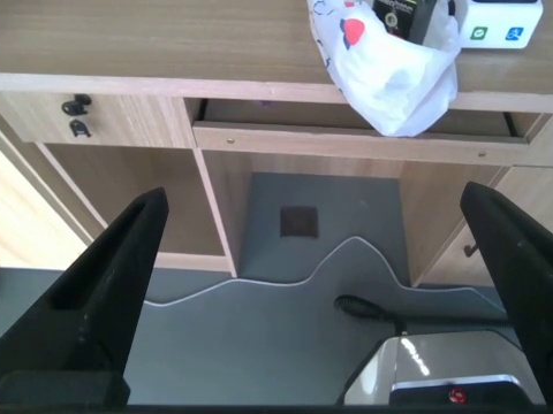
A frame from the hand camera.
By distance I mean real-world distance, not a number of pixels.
As the crow flies, point (389,216) to point (176,251) is 64.2 centimetres.
Point (389,216) has a depth from the camera of 116.1 centimetres.
For point (61,85) versus point (176,251), closer to the camera is point (61,85).
The camera sees point (392,198) at a depth of 120.0 centimetres.
